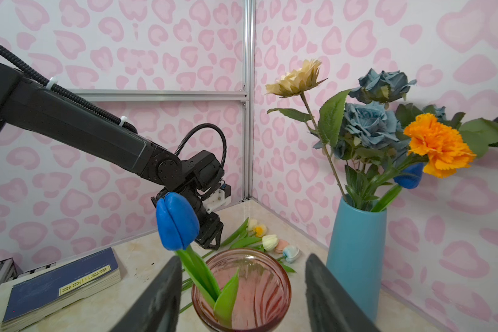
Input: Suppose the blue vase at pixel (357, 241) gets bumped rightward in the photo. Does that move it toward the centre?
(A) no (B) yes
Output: A
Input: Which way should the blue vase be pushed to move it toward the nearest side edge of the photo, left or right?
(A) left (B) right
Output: B
